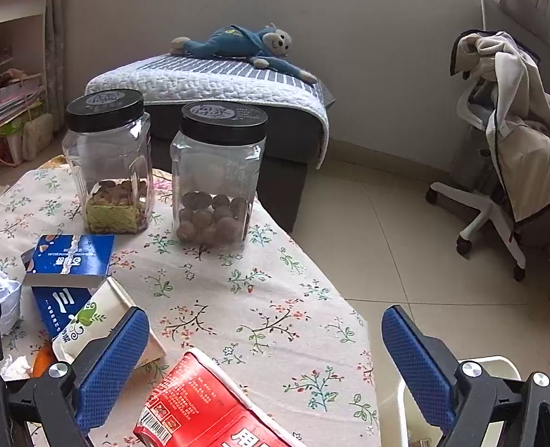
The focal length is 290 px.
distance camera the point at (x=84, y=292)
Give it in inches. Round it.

8 inches

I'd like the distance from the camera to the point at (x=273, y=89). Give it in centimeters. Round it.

53 centimeters

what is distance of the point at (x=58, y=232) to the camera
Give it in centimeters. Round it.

31 centimeters

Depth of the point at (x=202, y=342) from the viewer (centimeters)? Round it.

25 centimeters

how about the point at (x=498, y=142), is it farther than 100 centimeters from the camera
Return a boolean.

false

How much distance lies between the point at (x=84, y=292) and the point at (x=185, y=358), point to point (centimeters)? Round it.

12 centimeters

